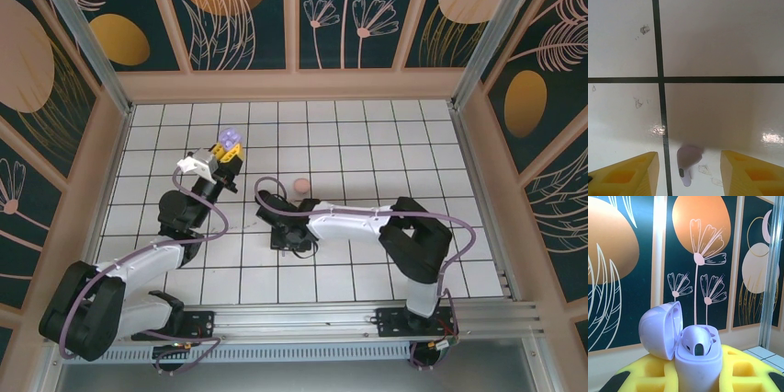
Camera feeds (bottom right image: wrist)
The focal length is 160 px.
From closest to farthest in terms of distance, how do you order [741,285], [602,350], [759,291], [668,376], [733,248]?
[668,376] < [602,350] < [733,248] < [741,285] < [759,291]

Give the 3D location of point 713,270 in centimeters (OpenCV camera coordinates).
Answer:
(11.3, -9.5, 65.2)

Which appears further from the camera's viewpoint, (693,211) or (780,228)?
(780,228)

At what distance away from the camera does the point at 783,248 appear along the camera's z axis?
0.77 metres

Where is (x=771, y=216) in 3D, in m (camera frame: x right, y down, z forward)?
(0.429, -0.390, 0.780)

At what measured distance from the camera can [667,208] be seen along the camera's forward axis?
53.1 centimetres

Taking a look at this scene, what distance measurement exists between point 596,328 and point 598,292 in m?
0.11

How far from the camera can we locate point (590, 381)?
1.603ft

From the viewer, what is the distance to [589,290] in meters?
0.46

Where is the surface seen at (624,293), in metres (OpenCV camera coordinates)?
(-0.186, -0.003, 0.504)

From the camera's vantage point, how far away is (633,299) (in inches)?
20.43

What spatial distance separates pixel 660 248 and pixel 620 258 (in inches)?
4.94

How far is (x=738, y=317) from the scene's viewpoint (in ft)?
2.50

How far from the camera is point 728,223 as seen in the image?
65.9 centimetres

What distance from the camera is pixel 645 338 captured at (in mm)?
69

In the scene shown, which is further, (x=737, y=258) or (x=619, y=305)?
(x=737, y=258)

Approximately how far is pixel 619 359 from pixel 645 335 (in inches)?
20.77

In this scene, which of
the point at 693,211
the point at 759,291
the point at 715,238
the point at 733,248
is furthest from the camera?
the point at 759,291

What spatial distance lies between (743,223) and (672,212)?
1.108 ft

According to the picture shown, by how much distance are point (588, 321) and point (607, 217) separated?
0.969 ft

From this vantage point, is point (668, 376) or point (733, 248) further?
point (733, 248)

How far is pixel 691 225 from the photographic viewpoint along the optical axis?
1.904 feet

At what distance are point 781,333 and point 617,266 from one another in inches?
31.43
